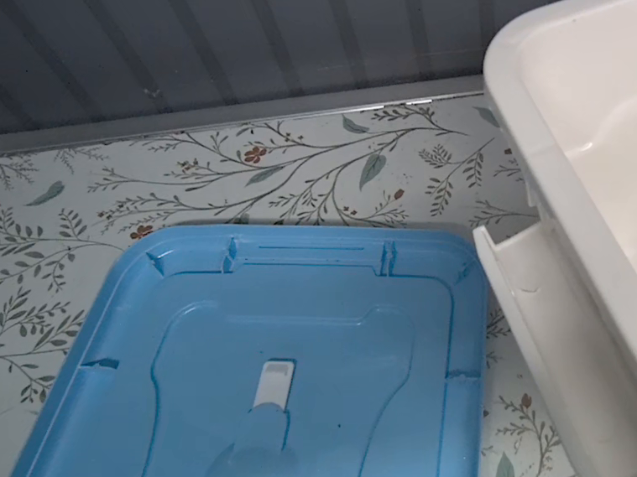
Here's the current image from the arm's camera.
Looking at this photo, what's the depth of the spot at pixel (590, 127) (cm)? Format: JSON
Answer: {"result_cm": 23.9}
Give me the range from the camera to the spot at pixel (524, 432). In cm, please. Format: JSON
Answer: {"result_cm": 29.2}
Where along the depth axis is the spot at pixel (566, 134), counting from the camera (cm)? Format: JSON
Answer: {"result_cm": 23.9}
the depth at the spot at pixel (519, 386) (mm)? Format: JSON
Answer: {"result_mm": 307}
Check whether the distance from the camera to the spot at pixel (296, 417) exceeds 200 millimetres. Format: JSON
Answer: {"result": true}
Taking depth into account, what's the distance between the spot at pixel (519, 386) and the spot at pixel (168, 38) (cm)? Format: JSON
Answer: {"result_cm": 36.8}
